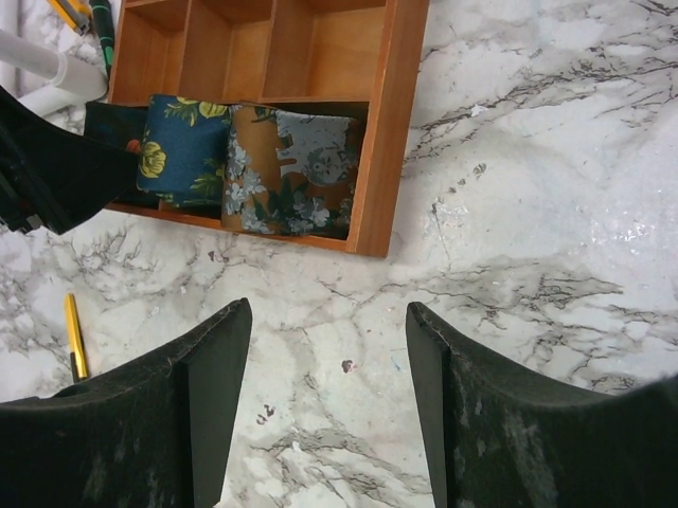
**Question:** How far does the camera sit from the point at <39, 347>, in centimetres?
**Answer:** Judging by eye, the point at <39, 347> is 47.8 cm from the camera.

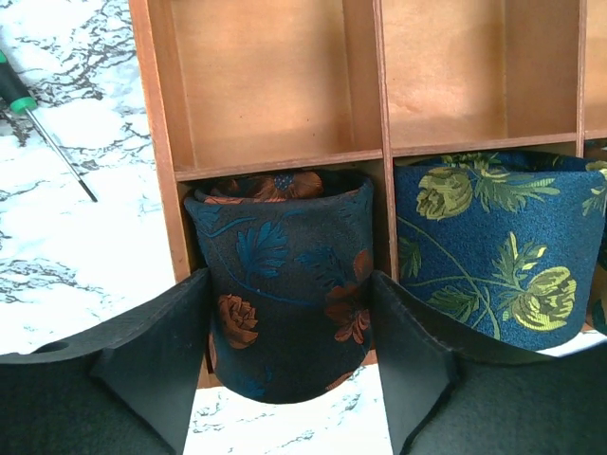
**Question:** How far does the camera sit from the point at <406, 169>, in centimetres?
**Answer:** Judging by eye, the point at <406, 169> is 14.5 cm from the camera.

